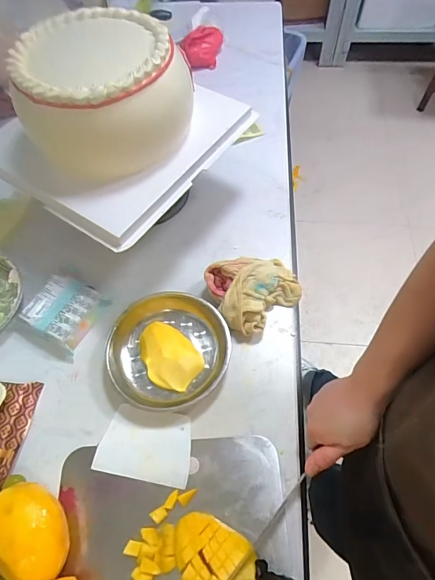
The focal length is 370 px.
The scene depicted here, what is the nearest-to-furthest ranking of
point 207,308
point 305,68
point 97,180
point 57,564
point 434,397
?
1. point 434,397
2. point 57,564
3. point 97,180
4. point 207,308
5. point 305,68

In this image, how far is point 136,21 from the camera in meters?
0.54

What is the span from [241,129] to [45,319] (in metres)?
0.45

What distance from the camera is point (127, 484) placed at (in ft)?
1.64

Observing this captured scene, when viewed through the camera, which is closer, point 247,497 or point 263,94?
point 247,497

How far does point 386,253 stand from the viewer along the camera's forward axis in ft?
5.62

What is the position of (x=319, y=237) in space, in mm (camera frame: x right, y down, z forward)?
(473, -242, 1712)

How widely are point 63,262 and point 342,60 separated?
205.9cm

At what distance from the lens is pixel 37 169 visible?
0.57 m

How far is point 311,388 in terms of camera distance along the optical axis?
4.081ft

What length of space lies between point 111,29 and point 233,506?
700 millimetres

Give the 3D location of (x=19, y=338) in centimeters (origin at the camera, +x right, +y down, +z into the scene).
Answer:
(-32.7, 8.0, 61.2)

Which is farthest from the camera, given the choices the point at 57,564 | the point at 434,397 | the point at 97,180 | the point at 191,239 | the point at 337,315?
the point at 337,315

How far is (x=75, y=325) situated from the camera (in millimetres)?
588

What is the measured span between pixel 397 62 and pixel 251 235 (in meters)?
2.01

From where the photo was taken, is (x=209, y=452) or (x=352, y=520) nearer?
(x=209, y=452)

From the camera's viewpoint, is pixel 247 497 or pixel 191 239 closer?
pixel 247 497

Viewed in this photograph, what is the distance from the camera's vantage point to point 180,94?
52.8 cm

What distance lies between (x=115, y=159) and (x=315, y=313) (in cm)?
115.6

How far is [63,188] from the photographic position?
1.800 feet

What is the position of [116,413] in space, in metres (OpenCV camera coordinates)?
(-0.148, 0.182, 0.545)

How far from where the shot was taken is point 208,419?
0.53 m

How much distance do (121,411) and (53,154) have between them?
37.8cm
